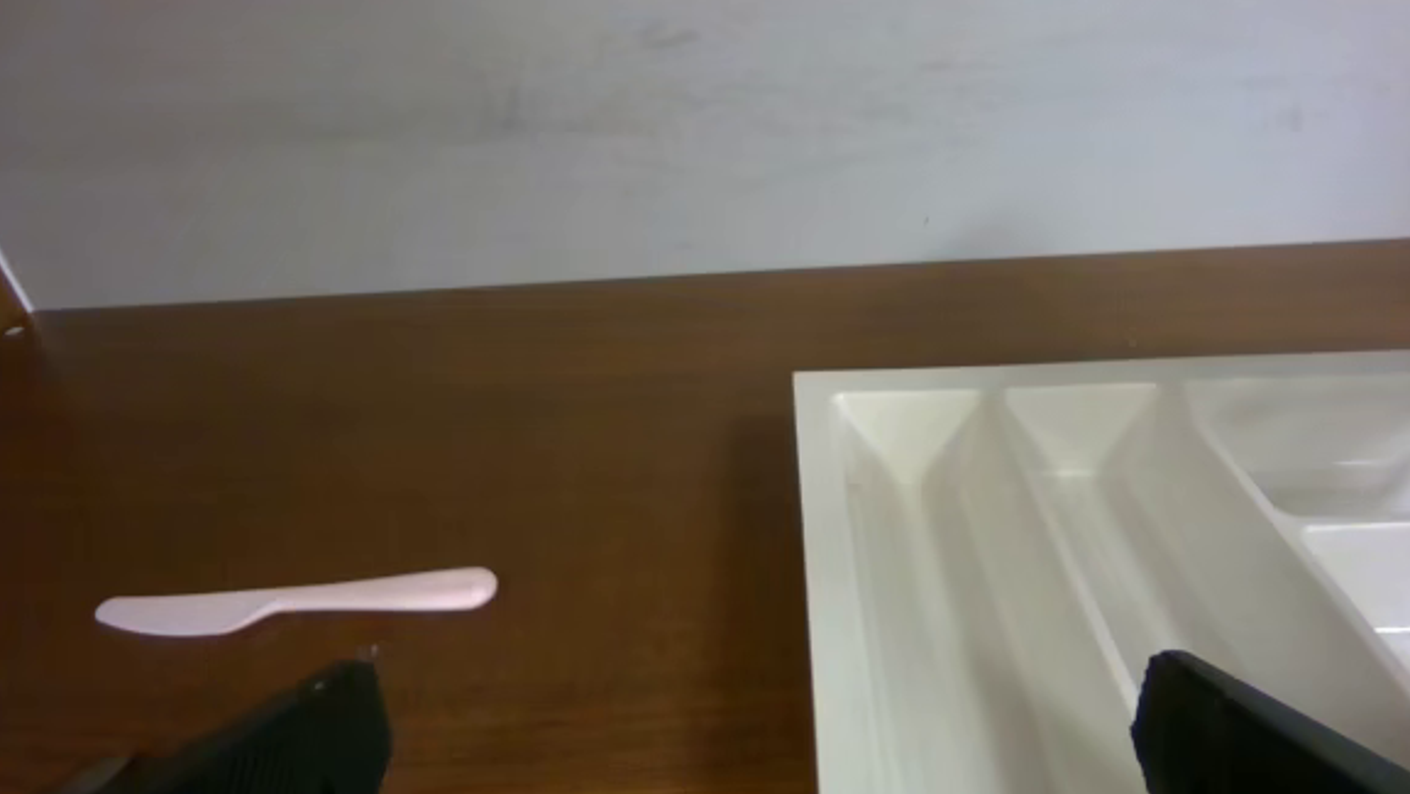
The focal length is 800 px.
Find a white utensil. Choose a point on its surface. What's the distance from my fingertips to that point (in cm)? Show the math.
Where the fingertips would meet: pixel (760, 698), depth ≈ 9.5 cm
White utensil: pixel (441, 590), depth ≈ 34.0 cm
Forward = object depth − fingertip depth = 34.0 − 9.5 = 24.5 cm
Right of the fingertips ≈ -14.0 cm
Down from the fingertips ≈ 4.0 cm
Distance = √(forward² + right² + down²) = √(24.5² + (-14.0)² + 4.0²) = 28.5 cm
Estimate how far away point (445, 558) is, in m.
0.363
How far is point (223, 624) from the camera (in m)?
0.332
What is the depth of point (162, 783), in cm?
6.4
